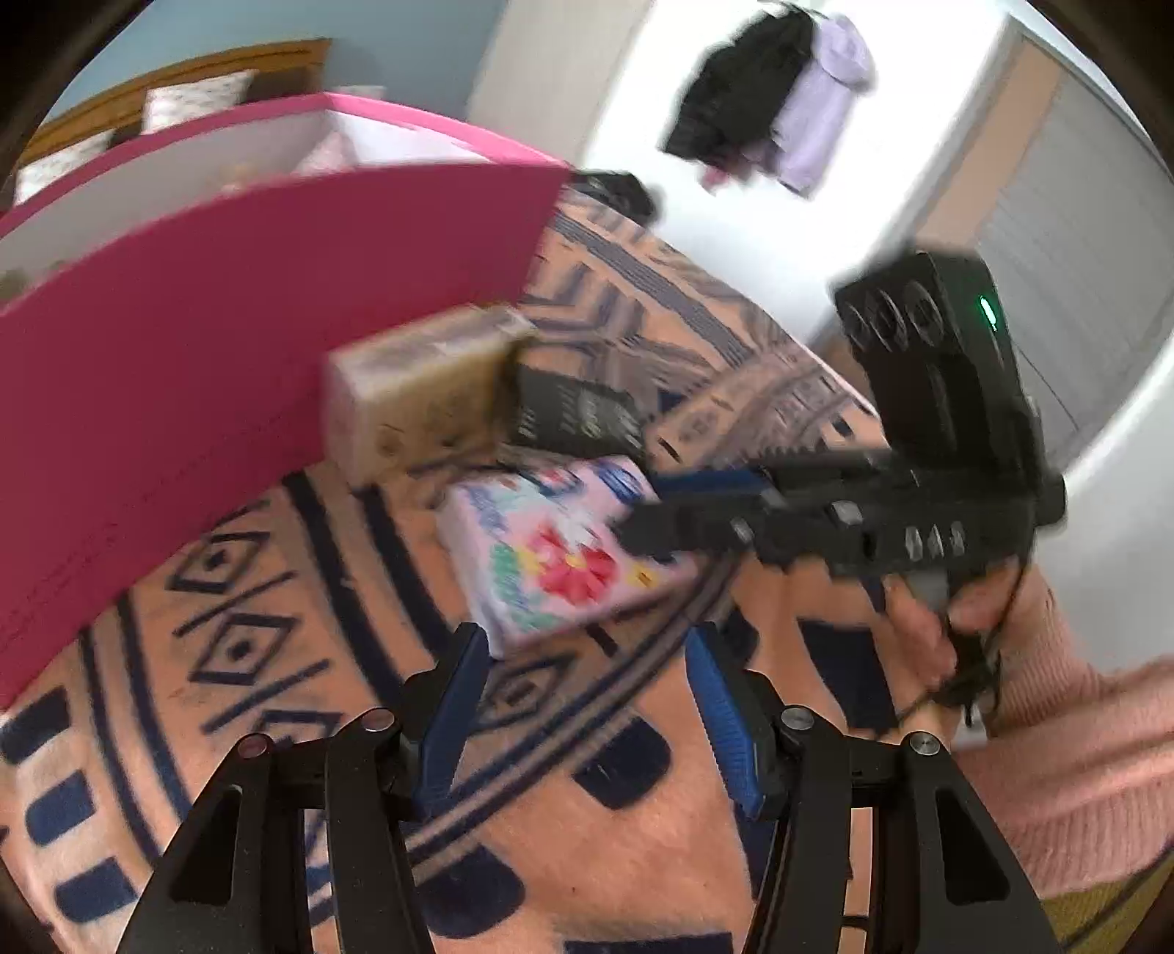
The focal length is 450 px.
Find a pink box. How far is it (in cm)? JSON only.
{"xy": [540, 564], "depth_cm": 12.9}
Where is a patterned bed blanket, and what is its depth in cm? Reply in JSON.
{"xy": [585, 829], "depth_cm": 11.0}
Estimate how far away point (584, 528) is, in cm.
14.2
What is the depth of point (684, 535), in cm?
13.5
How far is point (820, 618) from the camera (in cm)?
19.3
